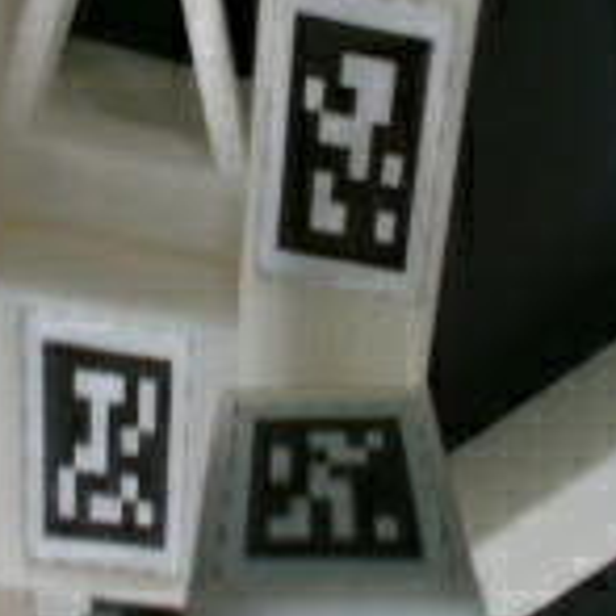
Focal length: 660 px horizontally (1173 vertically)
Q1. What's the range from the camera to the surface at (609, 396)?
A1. 21.2 centimeters

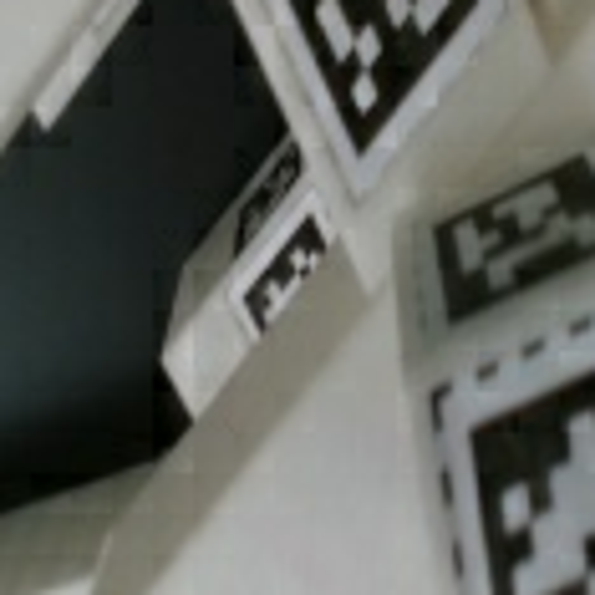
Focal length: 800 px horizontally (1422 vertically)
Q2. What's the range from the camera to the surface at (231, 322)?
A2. 19.8 centimeters

